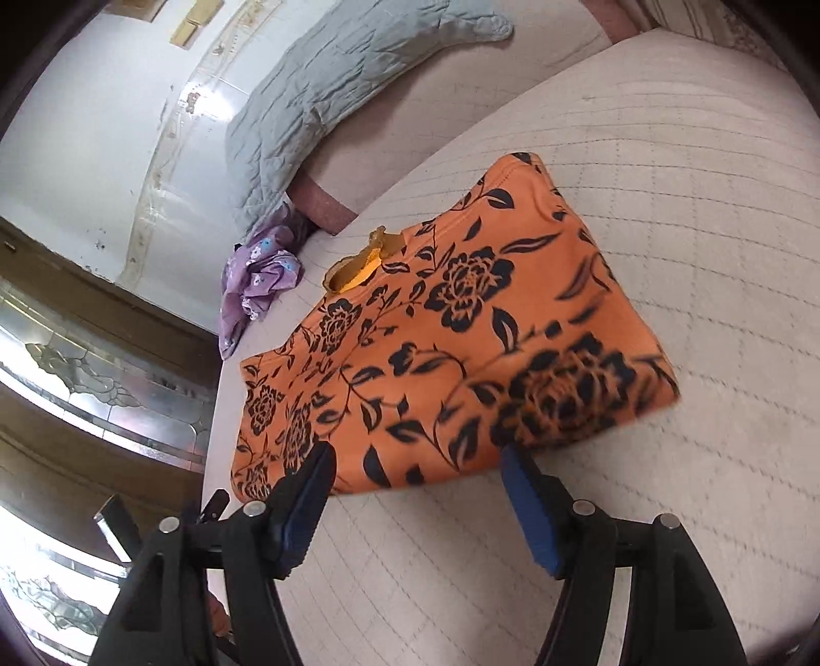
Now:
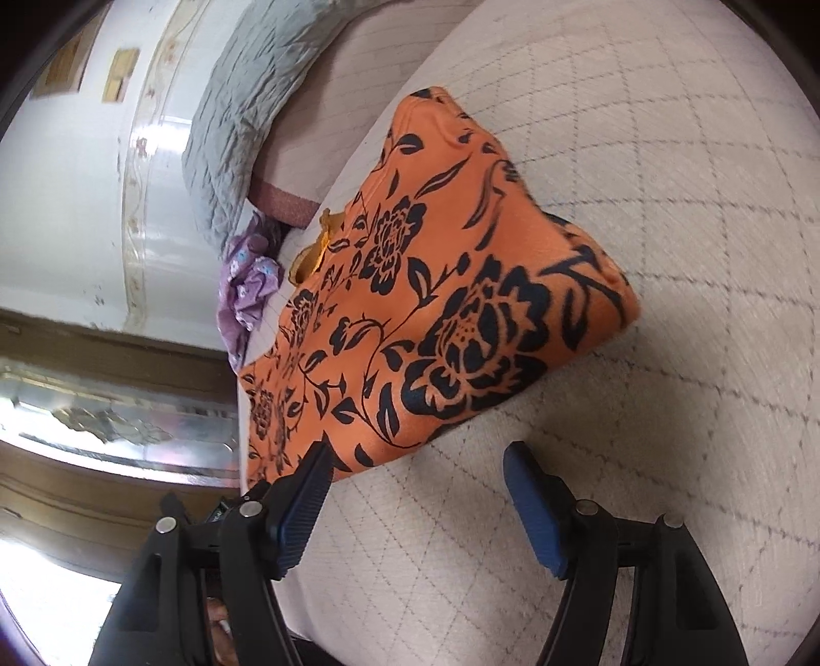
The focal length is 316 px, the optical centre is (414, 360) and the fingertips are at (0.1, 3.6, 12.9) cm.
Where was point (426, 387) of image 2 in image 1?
[517, 426]
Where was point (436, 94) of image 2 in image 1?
[535, 162]
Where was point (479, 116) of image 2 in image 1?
[563, 192]
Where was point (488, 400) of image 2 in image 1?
[564, 442]
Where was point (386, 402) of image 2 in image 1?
[468, 433]
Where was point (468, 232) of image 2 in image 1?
[560, 304]
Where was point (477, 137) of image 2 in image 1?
[571, 219]
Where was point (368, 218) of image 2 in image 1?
[436, 252]
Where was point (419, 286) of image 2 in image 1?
[505, 336]
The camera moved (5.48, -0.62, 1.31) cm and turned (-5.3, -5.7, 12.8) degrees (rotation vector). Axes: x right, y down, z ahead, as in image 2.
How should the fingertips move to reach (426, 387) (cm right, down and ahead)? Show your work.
Match in image 1: (517, 426)
Lens distortion: small
Corrected for the turn = (517, 426) rotated by (5.3, 5.7, -12.8) degrees = (561, 370)
Shift in x = 561 - 426 = 135 px
Pixels from centre = 561 - 414 = 147 px
Depth = (focal length · move right - pixels from centre · move ahead) / shift = (316 · 5.48 - 147 · 1.31) / 135 = (1731.68 - 192.57) / 135 = 1539.11 / 135 = 11.4 cm
Right of the camera = (x - centre x) · depth / focal length = (426 - 414) · 11.4 / 316 = 0.4 cm
Down from the camera = (y - centre y) · depth / focal length = (387 - 360) · 11.4 / 316 = 1.0 cm
Offset = (right, down, depth) - fingertips = (0.4, 1.0, 11.4) - (0.1, 3.6, 12.9) = (0.3, -2.6, -1.5) cm
Between the fingers? no
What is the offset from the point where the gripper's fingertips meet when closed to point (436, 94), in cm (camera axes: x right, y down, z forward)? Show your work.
Match in image 1: (535, 162)
Lens distortion: too large to triangulate
Depth by eye ≈ 16.0 cm
Right of the camera ≈ 1.6 cm
Down from the camera ≈ -18.5 cm
Offset = (right, down, depth) - fingertips = (1.6, -18.5, 16.0) - (0.1, 3.6, 12.9) = (1.5, -22.1, 3.1) cm
Between the fingers? no
